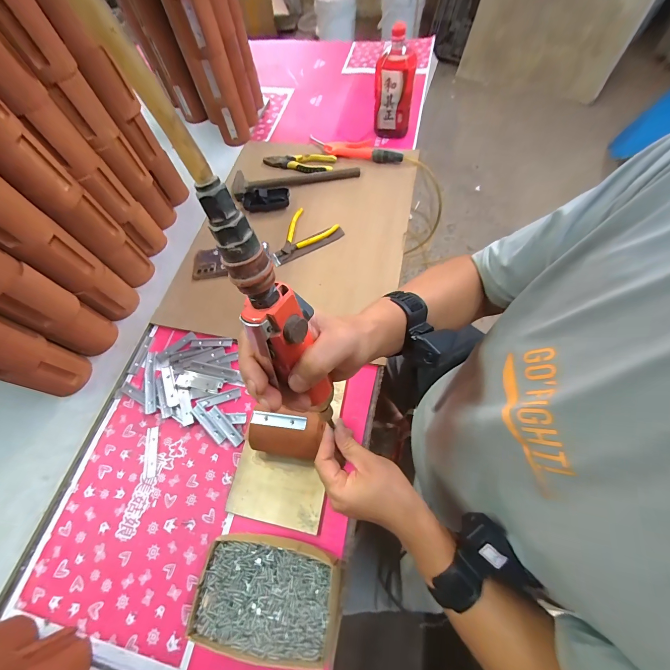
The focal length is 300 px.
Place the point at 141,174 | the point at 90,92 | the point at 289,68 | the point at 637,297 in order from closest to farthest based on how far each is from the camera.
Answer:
the point at 637,297, the point at 90,92, the point at 141,174, the point at 289,68

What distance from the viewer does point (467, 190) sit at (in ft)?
4.960

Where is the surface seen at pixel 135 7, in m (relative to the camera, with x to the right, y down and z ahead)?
(-0.421, -0.693, 0.628)

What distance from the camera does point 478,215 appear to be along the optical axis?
1.496 metres

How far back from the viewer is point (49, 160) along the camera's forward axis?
1.427 feet

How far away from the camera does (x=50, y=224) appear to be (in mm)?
440

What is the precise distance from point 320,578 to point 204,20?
978 mm

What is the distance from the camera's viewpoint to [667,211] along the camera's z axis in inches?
8.35

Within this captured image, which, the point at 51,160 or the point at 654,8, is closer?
the point at 51,160

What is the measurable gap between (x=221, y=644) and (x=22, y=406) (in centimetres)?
51.1

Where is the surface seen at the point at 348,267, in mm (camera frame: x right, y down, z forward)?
(29, -143, 629)

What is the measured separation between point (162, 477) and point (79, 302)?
33.2 centimetres

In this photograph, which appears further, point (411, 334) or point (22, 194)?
point (22, 194)

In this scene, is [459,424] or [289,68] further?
[289,68]

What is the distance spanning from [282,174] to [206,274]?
12.44 inches

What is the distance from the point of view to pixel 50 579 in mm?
425

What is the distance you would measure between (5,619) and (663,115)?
7.351 ft

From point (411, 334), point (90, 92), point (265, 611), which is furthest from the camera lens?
point (90, 92)

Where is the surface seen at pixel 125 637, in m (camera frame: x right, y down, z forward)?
(-0.278, 0.402, 0.395)

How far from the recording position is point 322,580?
1.226 feet

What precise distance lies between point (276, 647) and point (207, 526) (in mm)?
178

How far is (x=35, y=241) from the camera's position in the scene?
0.424 m

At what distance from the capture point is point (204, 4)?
22.42 inches
